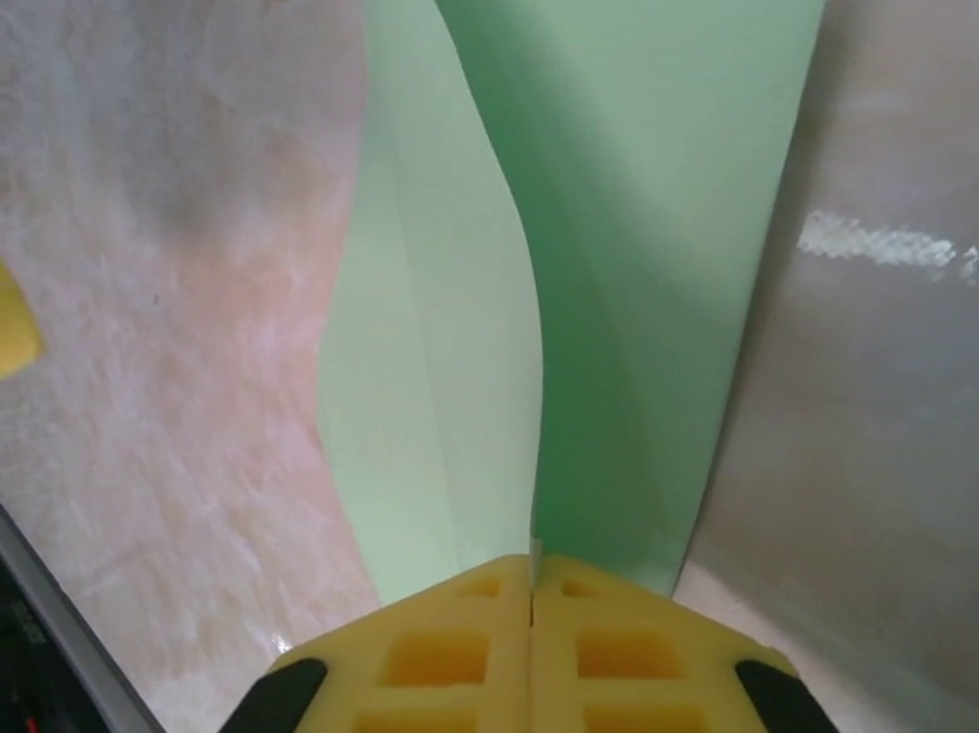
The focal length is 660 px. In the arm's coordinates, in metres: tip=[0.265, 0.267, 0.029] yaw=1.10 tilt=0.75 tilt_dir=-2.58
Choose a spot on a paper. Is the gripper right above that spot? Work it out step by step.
Paper: at (636, 98)
Spot straight below the gripper: (610, 544)
Gap right in the picture ≈ 0.007 m
Gap up in the picture ≈ 0.071 m
Picture right, in the arm's axes = (cos(yaw), sin(yaw)) = (cos(1.10), sin(1.10)) = (0.454, 0.891)
Picture up, in the arm's axes = (-sin(yaw), cos(yaw)) = (-0.891, 0.454)
Move = gap right * picture right + gap up * picture up = 0.007 * (0.454, 0.891) + 0.071 * (-0.891, 0.454) = (-0.060, 0.038) m
Goal = tip + move = (0.265, 0.267) + (-0.060, 0.038) = (0.205, 0.305) m
Length of the move = sqrt((-0.060)^2 + 0.038^2) = 0.071 m
Lined up (within 0.02 m)? 0.071 >= 0.02, so no
